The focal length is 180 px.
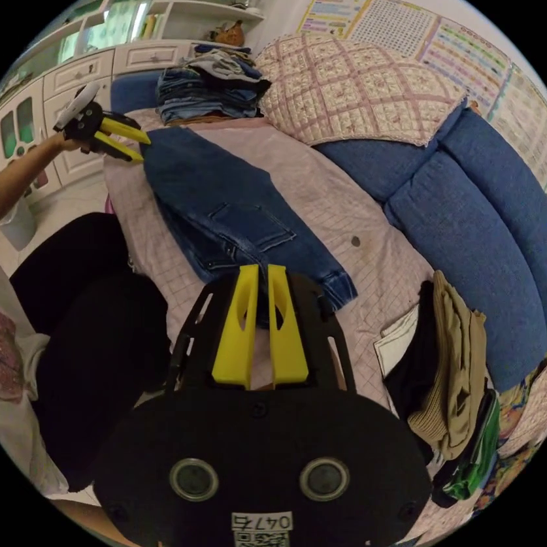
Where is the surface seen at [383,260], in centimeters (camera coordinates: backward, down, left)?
(-64.3, -5.0, -43.1)

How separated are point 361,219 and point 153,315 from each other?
0.846 metres

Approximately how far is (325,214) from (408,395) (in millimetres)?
656

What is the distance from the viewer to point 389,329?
17.98 inches

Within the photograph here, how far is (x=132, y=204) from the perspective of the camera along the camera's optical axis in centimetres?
45.0

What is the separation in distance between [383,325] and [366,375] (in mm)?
171

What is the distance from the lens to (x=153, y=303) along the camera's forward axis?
35.2cm

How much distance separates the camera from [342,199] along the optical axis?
30.71 inches

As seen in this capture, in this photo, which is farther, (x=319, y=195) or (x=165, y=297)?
(x=319, y=195)

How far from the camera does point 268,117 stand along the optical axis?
1048mm

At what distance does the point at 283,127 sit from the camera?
1.029 metres

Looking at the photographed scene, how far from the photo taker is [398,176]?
76.6 cm

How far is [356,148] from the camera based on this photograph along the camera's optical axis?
803mm

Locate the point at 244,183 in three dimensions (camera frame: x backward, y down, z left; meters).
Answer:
(-0.589, -0.315, 0.103)

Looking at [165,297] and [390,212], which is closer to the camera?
[165,297]

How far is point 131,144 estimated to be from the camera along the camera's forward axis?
602 millimetres

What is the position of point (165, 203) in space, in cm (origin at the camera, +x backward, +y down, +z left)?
(-44.6, -19.9, 31.1)

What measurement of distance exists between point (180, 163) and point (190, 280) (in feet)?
1.623

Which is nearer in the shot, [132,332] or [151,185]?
[132,332]

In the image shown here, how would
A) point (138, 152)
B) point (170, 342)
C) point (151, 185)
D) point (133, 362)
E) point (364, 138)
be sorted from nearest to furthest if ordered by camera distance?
point (133, 362) → point (170, 342) → point (151, 185) → point (138, 152) → point (364, 138)

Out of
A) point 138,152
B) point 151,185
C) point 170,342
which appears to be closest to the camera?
point 170,342

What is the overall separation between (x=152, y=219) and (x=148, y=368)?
38.8 centimetres

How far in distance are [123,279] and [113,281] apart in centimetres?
2.5
